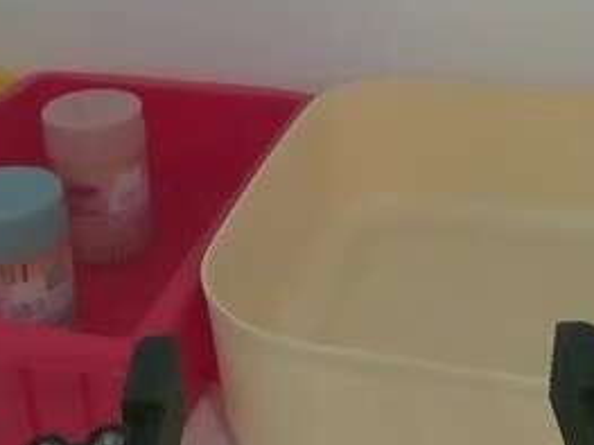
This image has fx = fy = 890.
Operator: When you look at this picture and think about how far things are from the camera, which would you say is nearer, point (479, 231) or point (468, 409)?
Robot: Point (468, 409)
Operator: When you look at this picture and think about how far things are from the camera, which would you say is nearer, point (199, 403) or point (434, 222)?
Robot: Point (199, 403)
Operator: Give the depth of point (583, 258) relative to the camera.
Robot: 0.46 m
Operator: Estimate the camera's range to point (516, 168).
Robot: 0.48 m
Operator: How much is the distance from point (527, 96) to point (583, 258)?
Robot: 0.09 m
